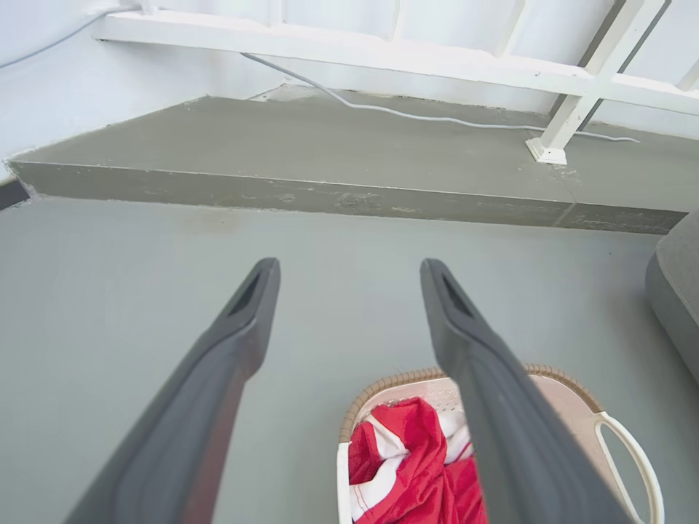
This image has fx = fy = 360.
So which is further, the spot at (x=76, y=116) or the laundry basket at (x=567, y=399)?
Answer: It's the spot at (x=76, y=116).
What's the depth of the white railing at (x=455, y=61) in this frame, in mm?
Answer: That's 592 mm.
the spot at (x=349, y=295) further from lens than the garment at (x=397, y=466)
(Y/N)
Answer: Y
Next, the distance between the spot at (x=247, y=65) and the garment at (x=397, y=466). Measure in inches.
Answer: About 29.9 in apart.
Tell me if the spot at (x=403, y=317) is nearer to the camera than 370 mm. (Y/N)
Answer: N
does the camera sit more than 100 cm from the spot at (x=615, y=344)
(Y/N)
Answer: N
